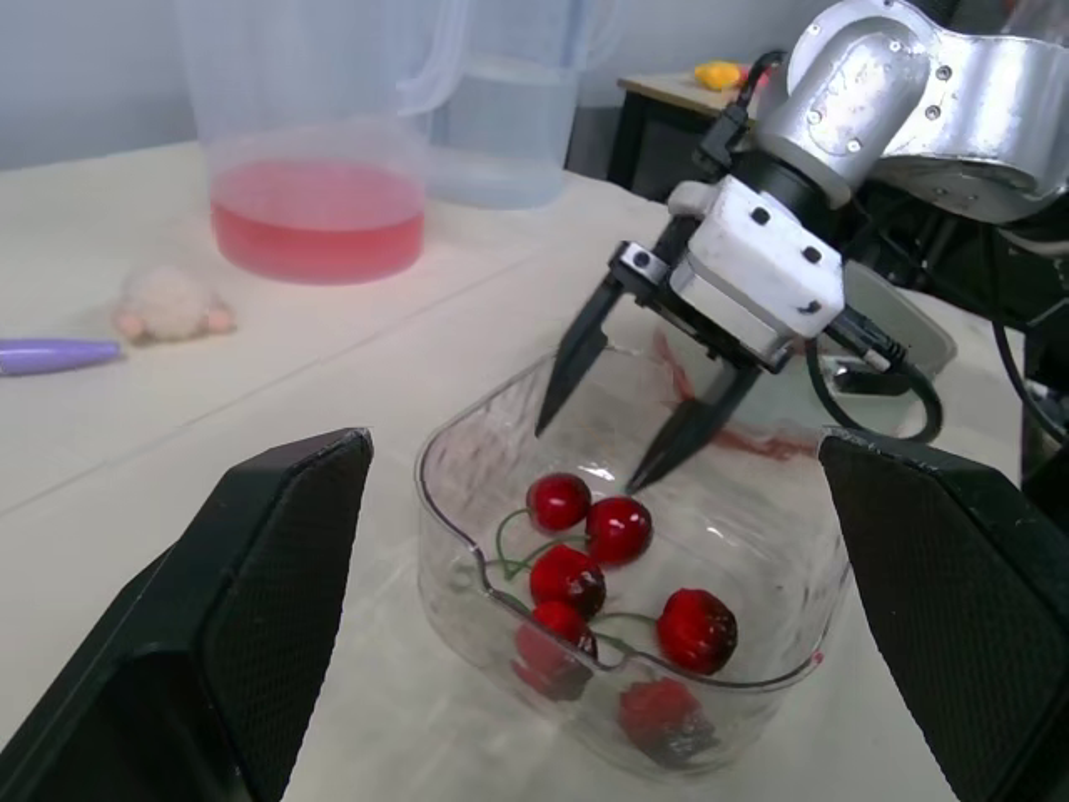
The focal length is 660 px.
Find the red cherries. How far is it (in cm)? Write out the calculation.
Pixel: (617, 528)
Opposite edges: (619, 497), (619, 565)
Apparent size = 565 - 497 = 68 px
Physical size ≈ 3.0 cm
Depth = focal length · physical size / apparent size = 660 · 3.0 / 68 = 29.1 cm
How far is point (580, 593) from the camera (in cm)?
26.4
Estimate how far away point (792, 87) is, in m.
0.23
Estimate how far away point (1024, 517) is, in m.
0.07
